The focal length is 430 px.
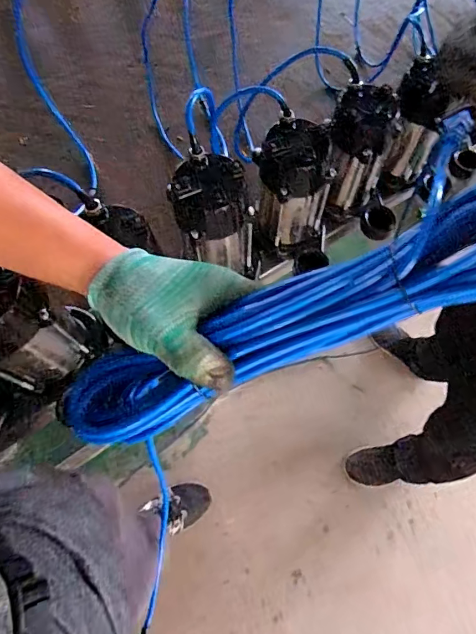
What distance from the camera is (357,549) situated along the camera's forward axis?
1294 millimetres

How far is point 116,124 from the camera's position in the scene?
802 millimetres

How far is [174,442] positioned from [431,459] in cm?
74.0

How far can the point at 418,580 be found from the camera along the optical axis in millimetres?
1253

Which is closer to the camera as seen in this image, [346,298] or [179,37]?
[346,298]

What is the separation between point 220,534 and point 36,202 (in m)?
1.189

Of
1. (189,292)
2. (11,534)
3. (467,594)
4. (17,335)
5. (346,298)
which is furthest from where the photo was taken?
(467,594)

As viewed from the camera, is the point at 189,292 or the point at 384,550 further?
the point at 384,550

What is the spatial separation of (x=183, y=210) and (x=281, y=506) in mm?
1086

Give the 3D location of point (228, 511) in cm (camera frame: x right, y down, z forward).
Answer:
(-0.8, 50.7, 134.9)

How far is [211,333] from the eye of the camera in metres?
0.311

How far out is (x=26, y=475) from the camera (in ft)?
1.764

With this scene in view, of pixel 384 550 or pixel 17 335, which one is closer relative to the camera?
pixel 17 335

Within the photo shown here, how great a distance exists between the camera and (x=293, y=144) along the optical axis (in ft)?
1.629

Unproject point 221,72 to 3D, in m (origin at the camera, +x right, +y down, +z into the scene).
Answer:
(-0.040, -0.581, 0.931)

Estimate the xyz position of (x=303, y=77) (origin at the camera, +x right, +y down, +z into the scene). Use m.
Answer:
(0.138, -0.507, 0.812)

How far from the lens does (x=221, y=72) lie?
931 mm

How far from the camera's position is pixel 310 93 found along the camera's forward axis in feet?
2.749

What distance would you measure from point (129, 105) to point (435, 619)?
143.2 cm

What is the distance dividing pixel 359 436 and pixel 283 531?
0.322 m

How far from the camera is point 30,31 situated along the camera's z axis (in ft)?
2.700

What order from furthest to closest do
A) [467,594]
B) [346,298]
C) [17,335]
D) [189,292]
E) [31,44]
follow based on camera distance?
[467,594], [31,44], [17,335], [189,292], [346,298]
